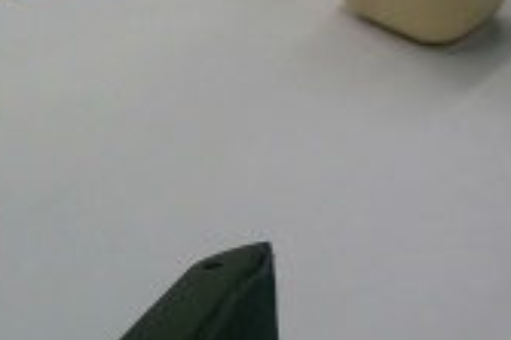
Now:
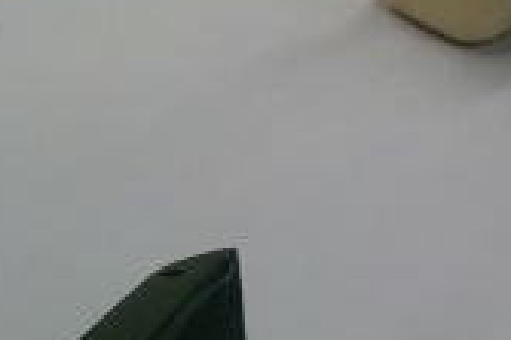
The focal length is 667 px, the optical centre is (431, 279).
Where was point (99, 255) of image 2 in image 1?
[56, 296]
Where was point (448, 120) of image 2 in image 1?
[416, 128]
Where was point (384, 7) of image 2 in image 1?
[349, 14]
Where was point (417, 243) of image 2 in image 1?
[384, 259]
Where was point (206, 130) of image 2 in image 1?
[167, 156]
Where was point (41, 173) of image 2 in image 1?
out of view
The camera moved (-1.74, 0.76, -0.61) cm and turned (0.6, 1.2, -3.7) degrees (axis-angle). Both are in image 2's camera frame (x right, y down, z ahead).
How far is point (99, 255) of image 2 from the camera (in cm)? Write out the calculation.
In image 1: (56, 296)
Lens distortion: small
With the camera's turn undone = (56, 296) rotated by (-0.6, -1.2, 3.7) degrees = (37, 278)
Disparity in x = 37 - 99 = -62 px
Pixels from centre = 37 - 431 = -394 px
Depth = (focal length × move right - pixels from centre × move ahead) / disparity = (667 × (-1.74) - (-394) × (-0.61)) / (-62) = (-1160.58 - 240.34) / (-62) = -1400.92 / (-62) = 22.6 cm
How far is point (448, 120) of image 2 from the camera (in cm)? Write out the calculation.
In image 1: (416, 128)
Lens distortion: small
With the camera's turn undone = (416, 128) rotated by (-0.6, -1.2, 3.7) degrees = (412, 134)
Disparity in x = 412 - 448 = -36 px
Pixels from centre = 412 - 431 = -19 px
Depth = (focal length × move right - pixels from centre × move ahead) / disparity = (667 × (-1.74) - (-19) × (-0.61)) / (-36) = (-1160.58 - 11.59) / (-36) = -1172.17 / (-36) = 32.6 cm
